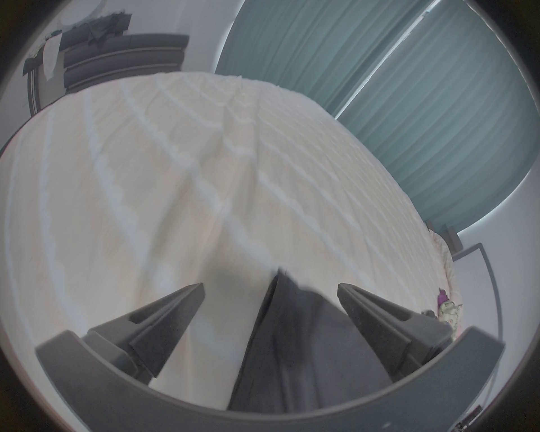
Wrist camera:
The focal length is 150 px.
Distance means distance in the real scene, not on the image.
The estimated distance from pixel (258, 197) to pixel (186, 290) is 11.1 cm.
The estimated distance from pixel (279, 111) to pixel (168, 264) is 44.7 cm.
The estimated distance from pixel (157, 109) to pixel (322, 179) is 30.5 cm.
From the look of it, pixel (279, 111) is 36.7 cm from the camera.
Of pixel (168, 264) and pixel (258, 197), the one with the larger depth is pixel (258, 197).
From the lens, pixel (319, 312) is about 12.0 cm away.
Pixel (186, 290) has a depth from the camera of 7.5 cm.
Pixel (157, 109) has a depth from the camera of 16.1 cm.
